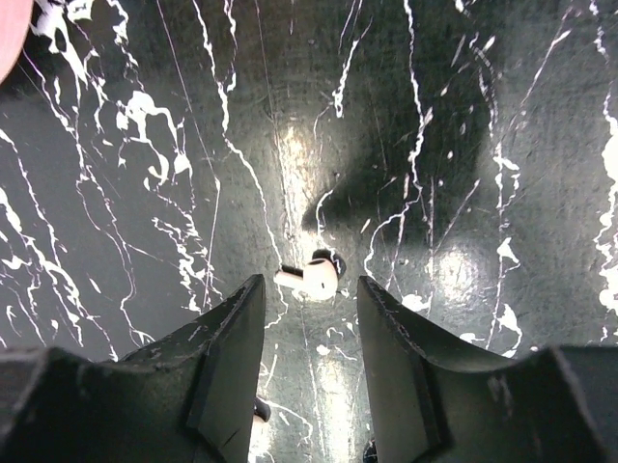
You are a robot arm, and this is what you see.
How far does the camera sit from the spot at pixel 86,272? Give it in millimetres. 225 millimetres.
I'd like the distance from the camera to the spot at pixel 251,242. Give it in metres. 0.184 metres.
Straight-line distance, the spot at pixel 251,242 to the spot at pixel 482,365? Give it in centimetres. 13.4 centimetres.
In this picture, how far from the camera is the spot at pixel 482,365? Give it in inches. 2.6 inches.
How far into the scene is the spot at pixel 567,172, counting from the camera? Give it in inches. 5.3 inches.
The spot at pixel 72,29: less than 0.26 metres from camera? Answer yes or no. Yes.
